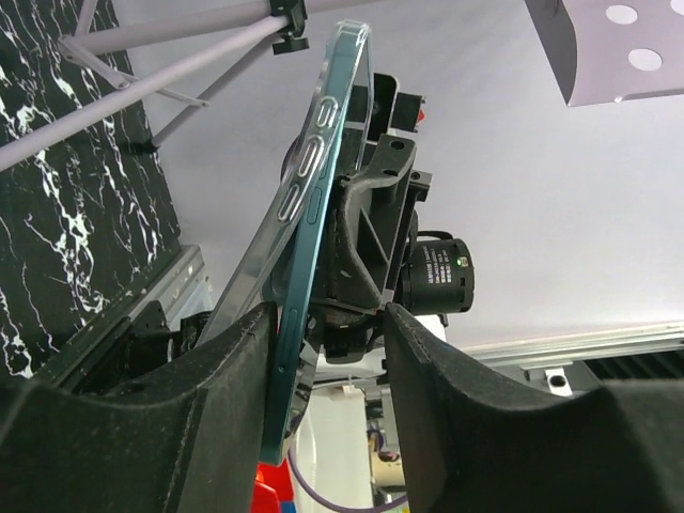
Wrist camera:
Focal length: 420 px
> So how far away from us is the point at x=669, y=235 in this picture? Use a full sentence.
The distance from the camera to the point at x=669, y=235 is 712mm.
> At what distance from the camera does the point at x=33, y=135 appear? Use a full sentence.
From the lens, the point at x=33, y=135 is about 297mm away.
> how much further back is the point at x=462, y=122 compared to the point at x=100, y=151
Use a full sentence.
Measured from the camera, the point at x=462, y=122 sits behind the point at x=100, y=151 by 134mm.
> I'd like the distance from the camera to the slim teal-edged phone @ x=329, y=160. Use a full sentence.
Judging by eye, the slim teal-edged phone @ x=329, y=160 is 132mm from the camera.
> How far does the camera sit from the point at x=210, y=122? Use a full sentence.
Looking through the camera, the point at x=210, y=122 is about 650mm away.
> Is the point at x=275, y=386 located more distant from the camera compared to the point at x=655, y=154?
No.
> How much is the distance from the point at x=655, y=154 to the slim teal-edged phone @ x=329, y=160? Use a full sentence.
The real-world distance between the point at x=655, y=154 and the slim teal-edged phone @ x=329, y=160 is approximately 732mm.
